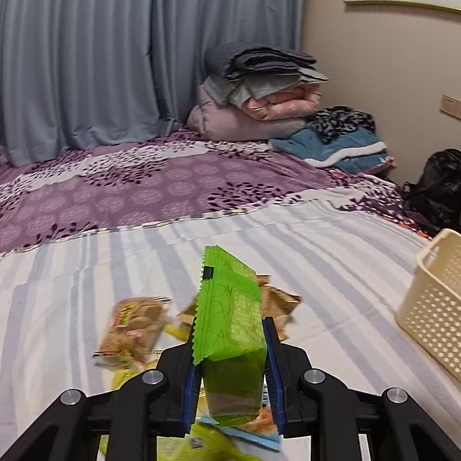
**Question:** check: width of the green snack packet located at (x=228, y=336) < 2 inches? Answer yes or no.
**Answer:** Yes

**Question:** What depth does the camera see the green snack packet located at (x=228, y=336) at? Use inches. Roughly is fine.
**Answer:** About 4 inches

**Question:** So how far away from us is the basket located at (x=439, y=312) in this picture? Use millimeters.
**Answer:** About 261 millimeters

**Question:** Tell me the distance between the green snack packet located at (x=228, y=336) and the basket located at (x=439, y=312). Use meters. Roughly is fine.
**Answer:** About 0.31 meters

